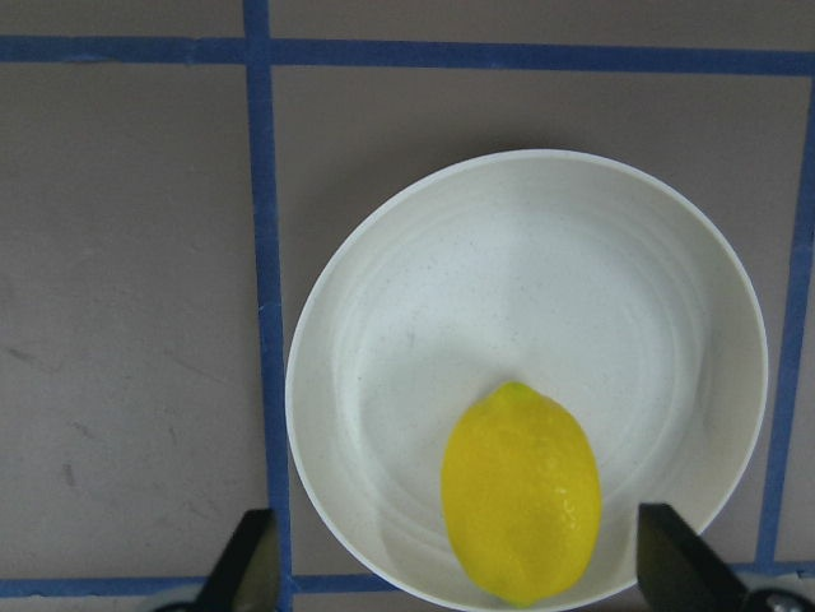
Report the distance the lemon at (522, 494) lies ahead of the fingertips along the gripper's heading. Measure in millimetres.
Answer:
52 mm
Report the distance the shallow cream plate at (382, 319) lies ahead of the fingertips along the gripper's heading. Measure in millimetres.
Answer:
99 mm
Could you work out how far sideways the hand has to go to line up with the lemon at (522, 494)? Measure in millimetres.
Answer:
right by 29 mm
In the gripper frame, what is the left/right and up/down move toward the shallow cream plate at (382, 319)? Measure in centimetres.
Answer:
left by 2.4 cm, up by 4.1 cm
